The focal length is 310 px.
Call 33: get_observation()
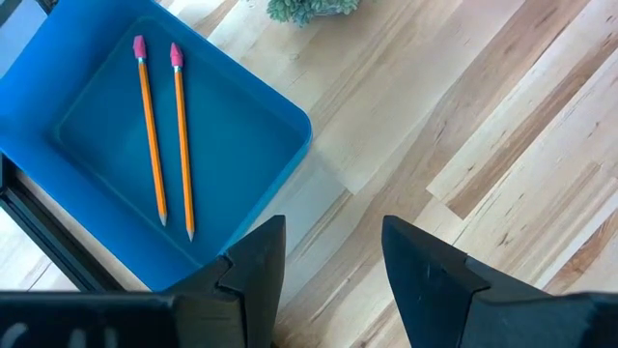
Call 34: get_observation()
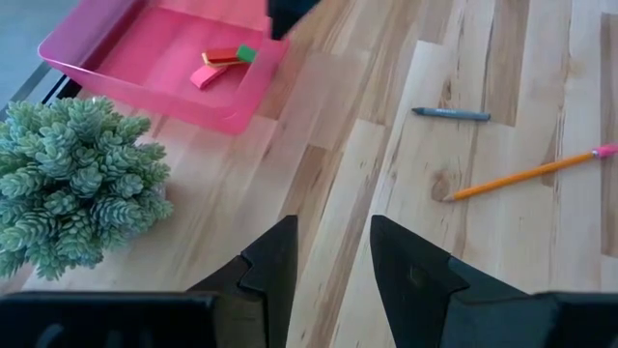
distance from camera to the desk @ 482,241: 12 inches.
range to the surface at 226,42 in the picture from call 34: 17 inches.
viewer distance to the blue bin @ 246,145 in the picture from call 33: 12 inches.
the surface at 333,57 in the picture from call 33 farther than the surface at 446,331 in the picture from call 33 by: 10 inches.
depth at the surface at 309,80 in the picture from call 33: 12 inches.
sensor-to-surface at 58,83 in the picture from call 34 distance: 16 inches.
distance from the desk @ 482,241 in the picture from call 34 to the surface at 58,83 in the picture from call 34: 21 inches.
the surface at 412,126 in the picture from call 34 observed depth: 14 inches.
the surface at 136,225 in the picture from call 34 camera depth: 10 inches.
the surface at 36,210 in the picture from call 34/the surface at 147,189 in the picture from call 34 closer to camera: The surface at 36,210 in the picture from call 34.
